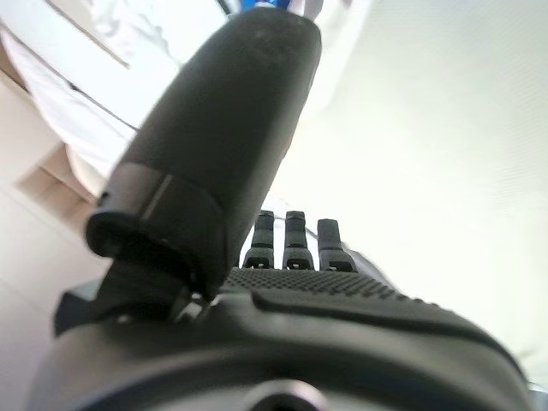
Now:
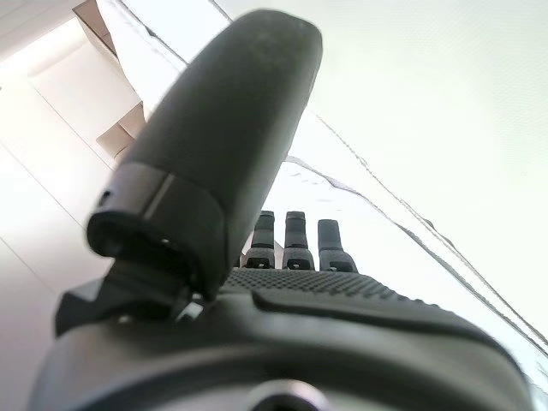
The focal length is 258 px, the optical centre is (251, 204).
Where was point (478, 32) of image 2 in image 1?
[337, 118]
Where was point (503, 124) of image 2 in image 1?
[367, 177]
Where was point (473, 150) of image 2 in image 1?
[353, 194]
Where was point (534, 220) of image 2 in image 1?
[404, 242]
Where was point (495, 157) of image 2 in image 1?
[368, 199]
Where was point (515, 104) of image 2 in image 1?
[371, 164]
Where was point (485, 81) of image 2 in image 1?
[349, 149]
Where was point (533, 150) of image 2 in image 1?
[390, 194]
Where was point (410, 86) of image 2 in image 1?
[303, 150]
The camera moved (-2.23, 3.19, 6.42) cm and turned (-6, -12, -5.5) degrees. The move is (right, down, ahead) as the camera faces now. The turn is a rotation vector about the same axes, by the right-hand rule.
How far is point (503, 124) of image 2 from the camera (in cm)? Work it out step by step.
Match in image 1: (367, 177)
Lens distortion: small
Without the rotation = (367, 177) rotated by (6, 12, 5.5) degrees = (446, 160)
Disparity in x = 446 - 503 = -57 px
Pixels from centre = 446 - 251 = 195 px
Depth = (focal length * move right - pixels from centre * move ahead) / disparity = (258 * (-2.23) - 195 * 6.42) / (-57) = (-575.34 - 1251.9) / (-57) = -1827.24 / (-57) = 32.1 cm
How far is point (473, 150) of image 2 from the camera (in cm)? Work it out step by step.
Match in image 1: (353, 194)
Lens distortion: small
Without the rotation = (353, 194) rotated by (6, 12, 5.5) degrees = (425, 178)
Disparity in x = 425 - 473 = -48 px
Pixels from centre = 425 - 251 = 174 px
Depth = (focal length * move right - pixels from centre * move ahead) / disparity = (258 * (-2.23) - 174 * 6.42) / (-48) = (-575.34 - 1117.08) / (-48) = -1692.42 / (-48) = 35.3 cm
